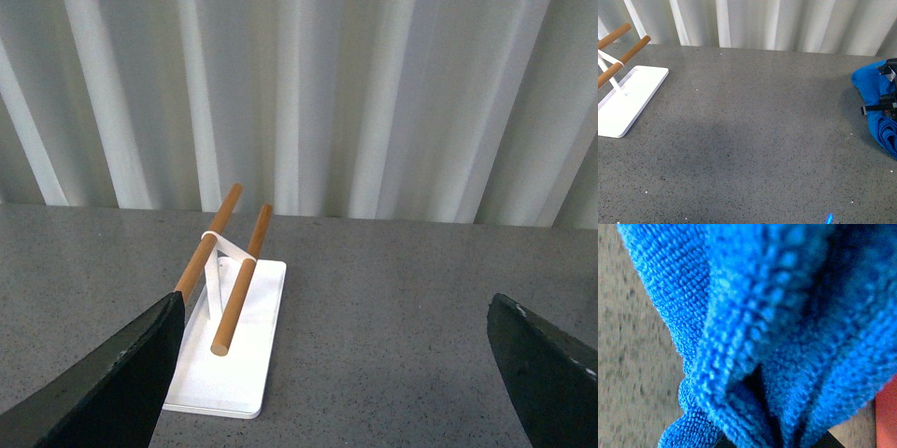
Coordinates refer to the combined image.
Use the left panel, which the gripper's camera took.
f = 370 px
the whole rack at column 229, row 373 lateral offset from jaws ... 8.3 cm left
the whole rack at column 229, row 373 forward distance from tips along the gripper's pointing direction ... 19.2 cm
